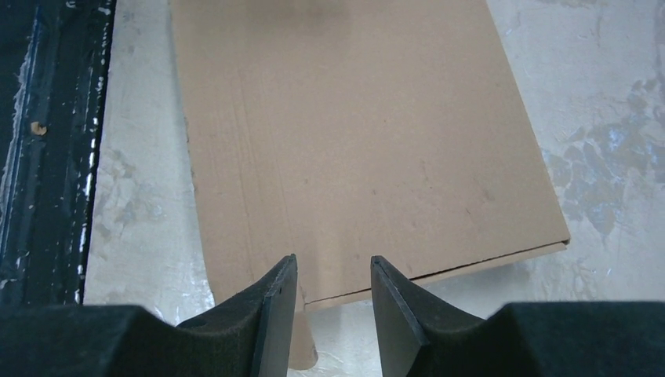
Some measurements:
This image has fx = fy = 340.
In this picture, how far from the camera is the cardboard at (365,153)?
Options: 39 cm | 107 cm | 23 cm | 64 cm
23 cm
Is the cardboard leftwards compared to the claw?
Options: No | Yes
No
